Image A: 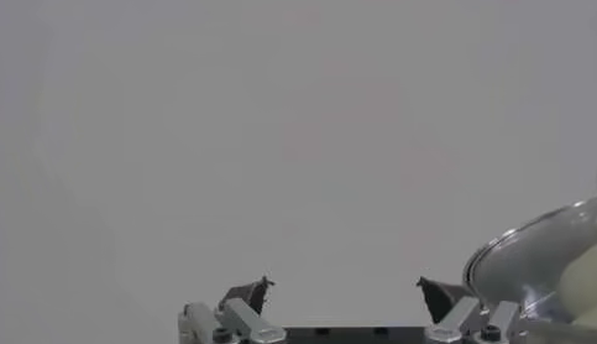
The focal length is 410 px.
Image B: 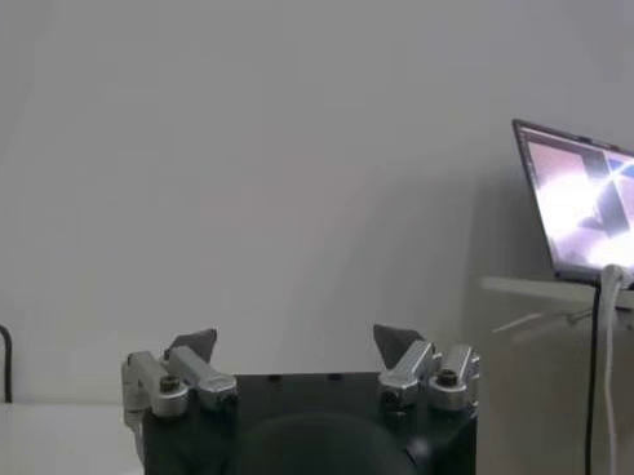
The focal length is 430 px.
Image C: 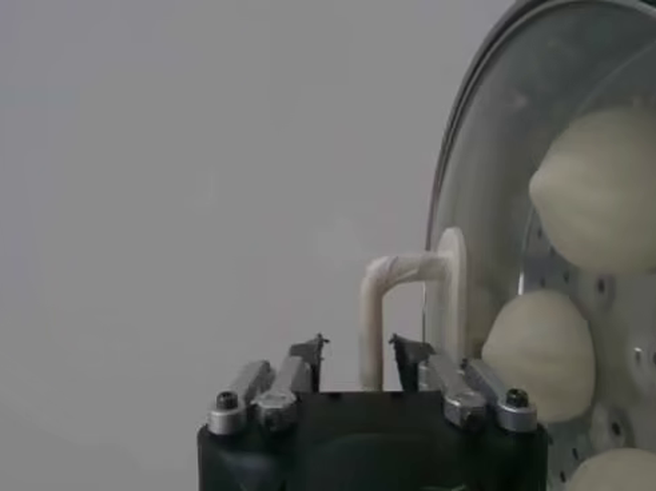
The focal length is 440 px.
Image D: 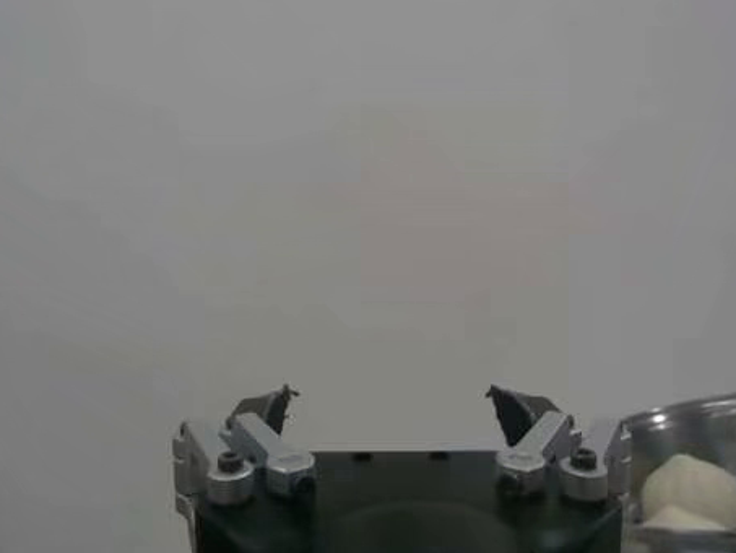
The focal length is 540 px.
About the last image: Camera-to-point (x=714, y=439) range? Around 49.1 cm.
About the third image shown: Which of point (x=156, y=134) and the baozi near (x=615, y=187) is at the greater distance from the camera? Point (x=156, y=134) is deeper.
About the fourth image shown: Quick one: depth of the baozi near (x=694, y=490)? Roughly 42.4 cm from the viewpoint.
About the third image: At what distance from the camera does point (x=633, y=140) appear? It's roughly 18.9 cm from the lens.
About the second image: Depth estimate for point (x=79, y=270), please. 52.9 cm from the camera.
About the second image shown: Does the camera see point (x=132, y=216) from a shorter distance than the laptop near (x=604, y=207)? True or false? true
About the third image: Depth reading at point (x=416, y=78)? 55.6 cm.
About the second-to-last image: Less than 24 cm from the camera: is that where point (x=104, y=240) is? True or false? false
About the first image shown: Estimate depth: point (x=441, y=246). It's roughly 57.5 cm from the lens.
